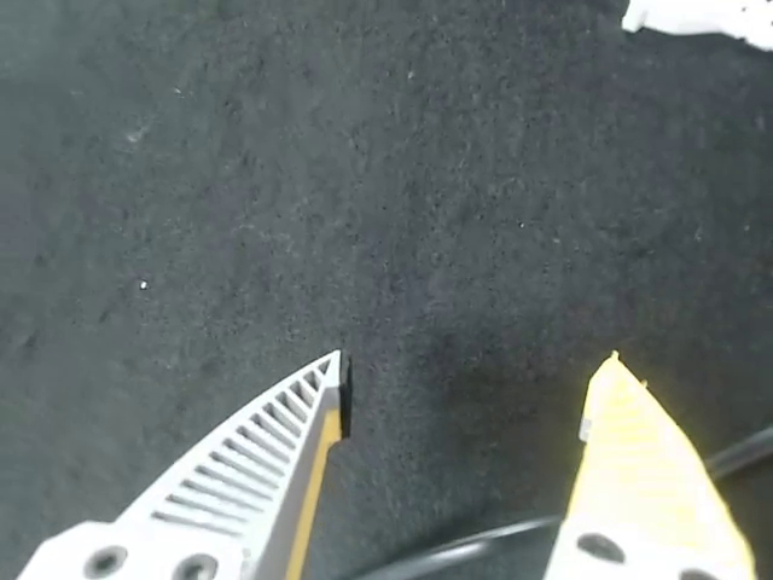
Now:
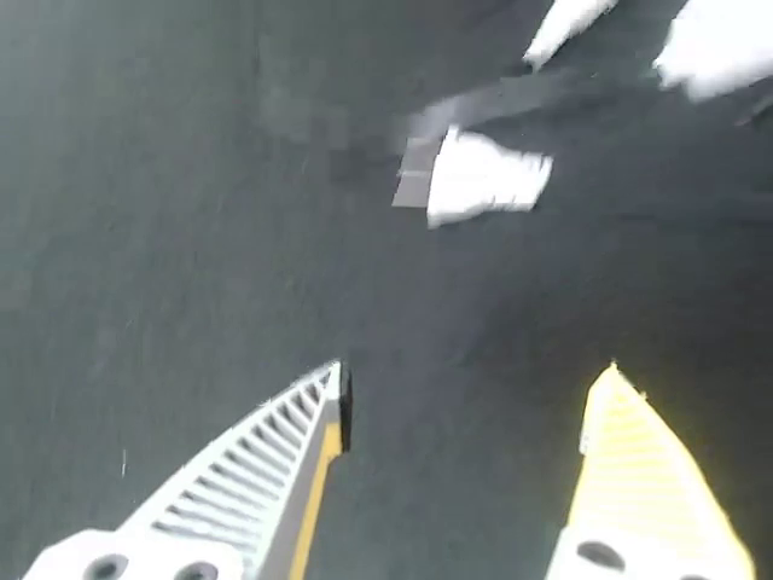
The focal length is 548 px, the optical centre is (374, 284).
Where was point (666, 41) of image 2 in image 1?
out of view
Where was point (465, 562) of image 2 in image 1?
hidden
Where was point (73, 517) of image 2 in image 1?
[87, 367]
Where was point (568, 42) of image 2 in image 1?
out of view
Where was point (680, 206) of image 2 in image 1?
out of view
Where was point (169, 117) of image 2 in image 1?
out of view
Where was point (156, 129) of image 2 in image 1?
out of view
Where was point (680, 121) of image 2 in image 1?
out of view
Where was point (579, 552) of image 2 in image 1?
on the gripper
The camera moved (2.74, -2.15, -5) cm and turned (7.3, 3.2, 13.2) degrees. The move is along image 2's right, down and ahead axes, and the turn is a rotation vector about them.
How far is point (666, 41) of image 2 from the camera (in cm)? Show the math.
Same point in image 1: out of view, so can't triangulate
Depth by eye ≈ 19.5 cm
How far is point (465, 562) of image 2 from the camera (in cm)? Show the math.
Same point in image 1: hidden, so can't triangulate
Depth by eye ≈ 17.8 cm
